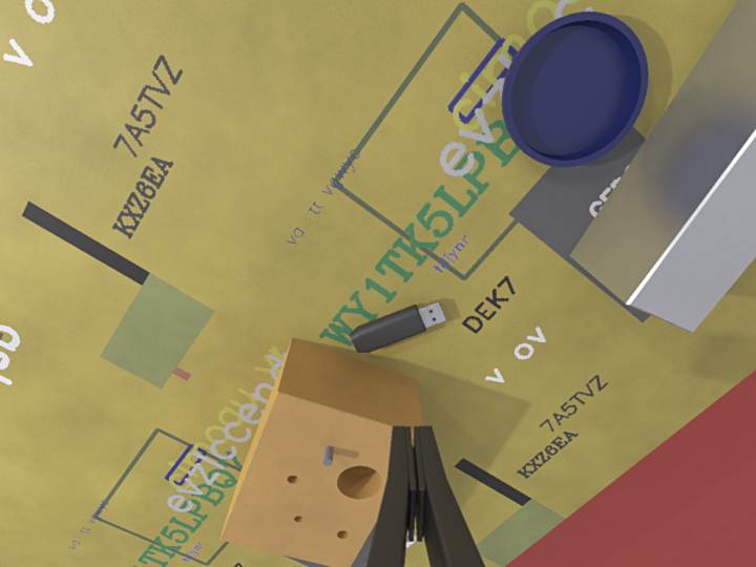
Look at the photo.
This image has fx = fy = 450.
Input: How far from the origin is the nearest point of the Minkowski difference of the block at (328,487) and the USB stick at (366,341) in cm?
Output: 0.8 centimeters
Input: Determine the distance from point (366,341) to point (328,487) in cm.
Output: 7.8 centimeters
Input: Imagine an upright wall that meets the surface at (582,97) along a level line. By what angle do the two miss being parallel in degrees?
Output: 90 degrees
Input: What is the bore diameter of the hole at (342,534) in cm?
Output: 0.7 centimeters
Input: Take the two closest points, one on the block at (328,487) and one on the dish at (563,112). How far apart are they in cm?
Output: 13.7 centimeters
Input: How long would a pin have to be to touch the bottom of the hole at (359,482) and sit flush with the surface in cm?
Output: 1.6 centimeters
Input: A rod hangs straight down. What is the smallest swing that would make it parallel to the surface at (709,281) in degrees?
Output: 90 degrees
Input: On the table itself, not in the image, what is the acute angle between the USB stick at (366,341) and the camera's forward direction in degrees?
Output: 71 degrees
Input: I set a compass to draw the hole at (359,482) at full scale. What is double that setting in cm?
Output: 2.4 centimeters
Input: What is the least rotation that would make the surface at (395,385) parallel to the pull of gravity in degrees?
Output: 0 degrees
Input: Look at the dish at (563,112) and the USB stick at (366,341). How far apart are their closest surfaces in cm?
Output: 8.5 centimeters
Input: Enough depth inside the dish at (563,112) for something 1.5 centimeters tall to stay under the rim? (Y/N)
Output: N
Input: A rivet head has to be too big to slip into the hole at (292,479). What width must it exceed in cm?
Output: 0.6 centimeters
